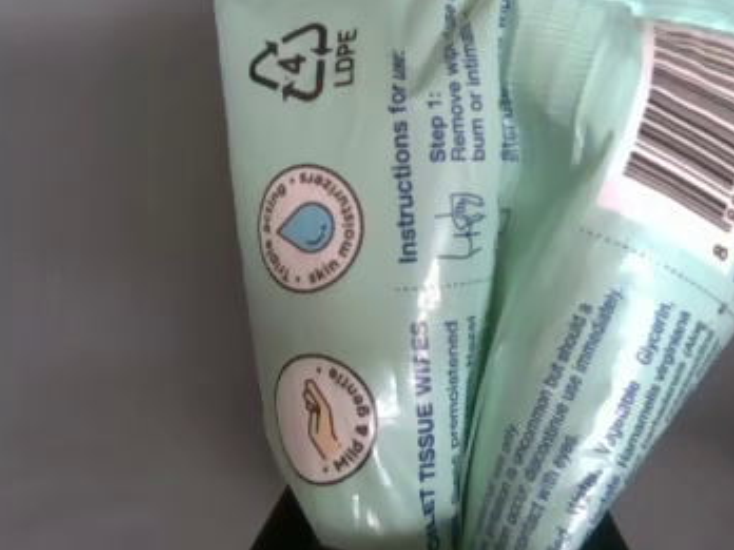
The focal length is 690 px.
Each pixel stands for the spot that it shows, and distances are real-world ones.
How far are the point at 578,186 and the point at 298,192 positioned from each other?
2.7cm

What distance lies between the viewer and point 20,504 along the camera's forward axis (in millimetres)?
126

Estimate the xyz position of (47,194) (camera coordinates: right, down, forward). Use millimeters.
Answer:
(-57, -14, 127)

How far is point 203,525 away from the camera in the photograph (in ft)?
0.413

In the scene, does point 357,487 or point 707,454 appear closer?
point 357,487

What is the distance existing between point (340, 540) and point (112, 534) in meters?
0.076

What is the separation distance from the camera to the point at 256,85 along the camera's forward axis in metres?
0.070

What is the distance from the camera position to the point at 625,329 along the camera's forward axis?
0.195ft

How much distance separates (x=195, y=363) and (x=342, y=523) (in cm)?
6.7

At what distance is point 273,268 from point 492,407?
2.5 cm

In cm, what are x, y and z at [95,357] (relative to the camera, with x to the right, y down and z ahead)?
(-4.8, 1.5, 12.6)

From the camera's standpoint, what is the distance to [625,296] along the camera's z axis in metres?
0.059

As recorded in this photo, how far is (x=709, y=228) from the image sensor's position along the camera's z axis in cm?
6.0

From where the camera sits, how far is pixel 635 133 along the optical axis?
60mm

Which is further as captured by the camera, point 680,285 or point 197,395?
point 197,395

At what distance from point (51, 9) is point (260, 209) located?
86 millimetres

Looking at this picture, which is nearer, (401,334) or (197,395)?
(401,334)

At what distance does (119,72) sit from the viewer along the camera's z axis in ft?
0.419

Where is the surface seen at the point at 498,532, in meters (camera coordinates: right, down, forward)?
(0.012, 0.024, 0.063)

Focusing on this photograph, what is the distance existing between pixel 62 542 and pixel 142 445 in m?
0.022

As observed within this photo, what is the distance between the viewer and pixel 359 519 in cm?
6.5
